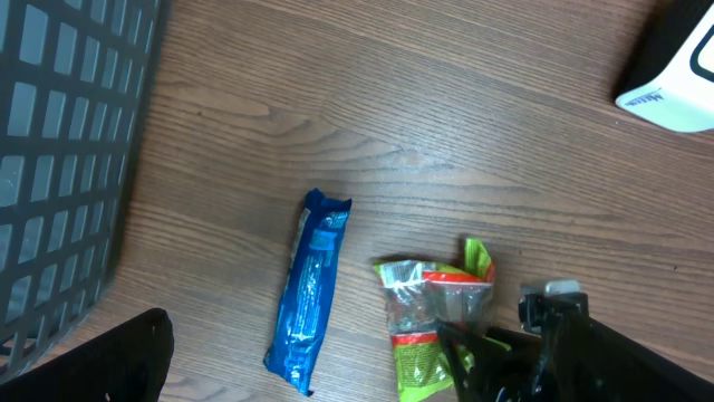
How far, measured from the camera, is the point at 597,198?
372 millimetres

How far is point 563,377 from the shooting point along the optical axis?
8.4cm

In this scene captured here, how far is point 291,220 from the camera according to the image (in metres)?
0.36

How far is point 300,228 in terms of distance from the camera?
12.87 inches

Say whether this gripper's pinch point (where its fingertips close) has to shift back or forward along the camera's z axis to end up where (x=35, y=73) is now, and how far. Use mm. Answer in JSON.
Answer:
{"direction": "forward", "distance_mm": 84}

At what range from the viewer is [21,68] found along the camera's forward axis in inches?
6.75

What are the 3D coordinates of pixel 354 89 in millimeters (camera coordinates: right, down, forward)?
(-4, -107, 347)

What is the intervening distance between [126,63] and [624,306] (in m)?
0.52

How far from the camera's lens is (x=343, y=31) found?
1.119 ft

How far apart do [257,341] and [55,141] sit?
250 millimetres

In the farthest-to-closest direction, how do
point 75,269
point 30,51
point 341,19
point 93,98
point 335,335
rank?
point 335,335 > point 341,19 > point 75,269 > point 93,98 > point 30,51

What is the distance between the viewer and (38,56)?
0.590 ft

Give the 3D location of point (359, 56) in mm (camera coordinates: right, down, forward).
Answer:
(1, -138, 344)

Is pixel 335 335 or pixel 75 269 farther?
pixel 335 335

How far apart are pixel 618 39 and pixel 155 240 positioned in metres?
0.50

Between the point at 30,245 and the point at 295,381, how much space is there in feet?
0.75

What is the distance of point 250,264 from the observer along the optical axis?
358 millimetres

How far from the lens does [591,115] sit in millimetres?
363

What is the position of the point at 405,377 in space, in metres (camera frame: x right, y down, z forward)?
(0.048, 0.180, 0.369)

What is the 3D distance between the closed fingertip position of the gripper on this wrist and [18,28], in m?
0.20

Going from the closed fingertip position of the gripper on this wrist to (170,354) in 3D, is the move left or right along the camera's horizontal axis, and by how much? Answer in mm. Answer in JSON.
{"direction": "left", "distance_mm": 49}

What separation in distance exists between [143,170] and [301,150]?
0.497ft

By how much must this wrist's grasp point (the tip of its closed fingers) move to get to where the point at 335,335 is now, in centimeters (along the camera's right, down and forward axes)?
(-2.3, 10.4, 27.6)

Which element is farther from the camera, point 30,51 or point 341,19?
point 341,19

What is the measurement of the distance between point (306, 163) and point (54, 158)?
0.19 metres

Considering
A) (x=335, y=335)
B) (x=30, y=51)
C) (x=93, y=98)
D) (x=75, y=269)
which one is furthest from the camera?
(x=335, y=335)

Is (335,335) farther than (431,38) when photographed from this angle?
Yes
